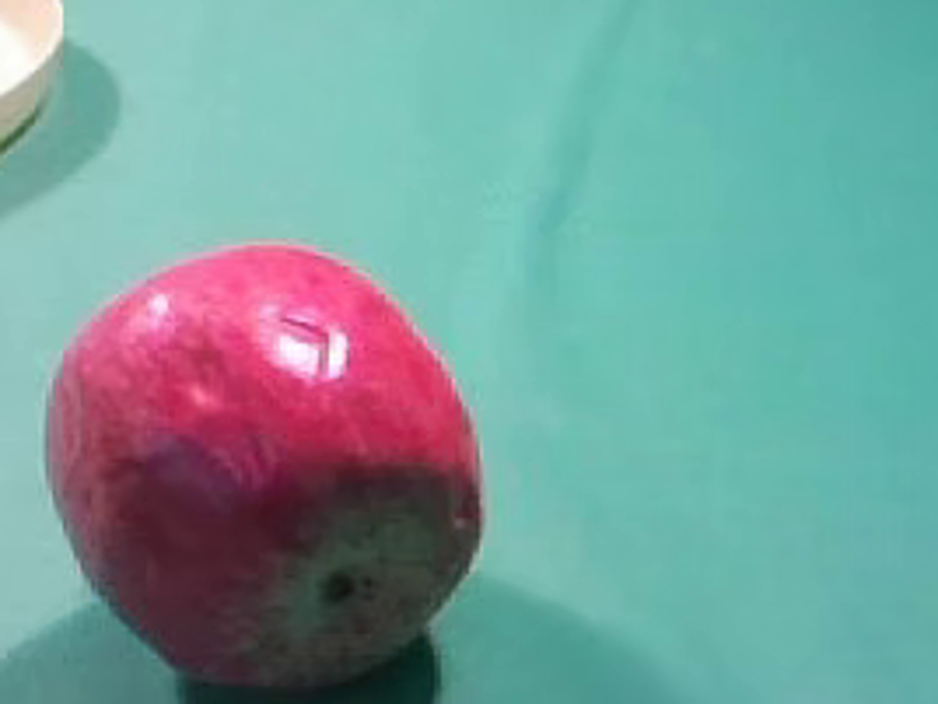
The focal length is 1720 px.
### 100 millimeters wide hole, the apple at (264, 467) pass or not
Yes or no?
Yes.

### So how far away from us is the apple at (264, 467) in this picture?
About 29 centimeters.

